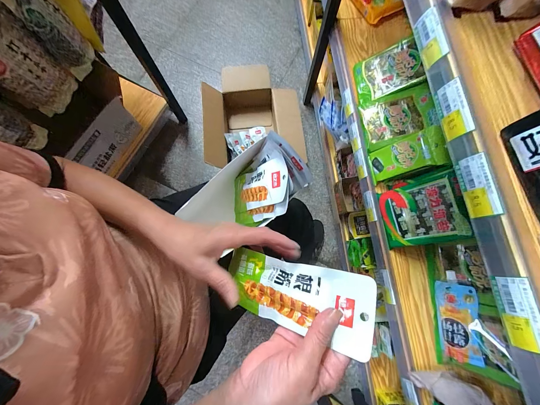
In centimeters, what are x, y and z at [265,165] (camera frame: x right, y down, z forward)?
(-0.7, -6.4, 39.6)

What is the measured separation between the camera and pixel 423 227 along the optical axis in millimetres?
502

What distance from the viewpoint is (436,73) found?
0.343 m

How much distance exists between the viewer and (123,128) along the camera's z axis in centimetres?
83.3

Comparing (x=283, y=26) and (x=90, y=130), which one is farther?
(x=283, y=26)

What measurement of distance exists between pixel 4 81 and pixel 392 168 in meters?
0.917

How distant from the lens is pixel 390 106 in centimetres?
59.1

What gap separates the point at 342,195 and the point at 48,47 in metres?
0.916

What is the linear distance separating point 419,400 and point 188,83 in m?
1.385

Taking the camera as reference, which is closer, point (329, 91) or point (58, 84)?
point (58, 84)

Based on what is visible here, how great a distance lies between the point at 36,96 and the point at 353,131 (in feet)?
2.744

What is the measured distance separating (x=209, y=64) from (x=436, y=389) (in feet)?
4.653

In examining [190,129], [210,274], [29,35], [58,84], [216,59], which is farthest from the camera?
[216,59]

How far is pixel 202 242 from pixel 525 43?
492 millimetres

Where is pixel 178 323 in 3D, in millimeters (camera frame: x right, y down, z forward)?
(-136, 180, 343)

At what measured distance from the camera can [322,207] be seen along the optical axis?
967 mm

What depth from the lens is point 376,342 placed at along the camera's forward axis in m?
0.656

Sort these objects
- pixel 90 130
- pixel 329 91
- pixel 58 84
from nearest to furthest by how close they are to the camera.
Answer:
pixel 58 84, pixel 90 130, pixel 329 91

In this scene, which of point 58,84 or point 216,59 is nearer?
point 58,84

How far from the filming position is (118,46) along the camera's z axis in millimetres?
1135

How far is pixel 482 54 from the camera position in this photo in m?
0.335

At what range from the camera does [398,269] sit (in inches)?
21.60

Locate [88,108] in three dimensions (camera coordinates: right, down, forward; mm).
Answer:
(-551, -284, 697)
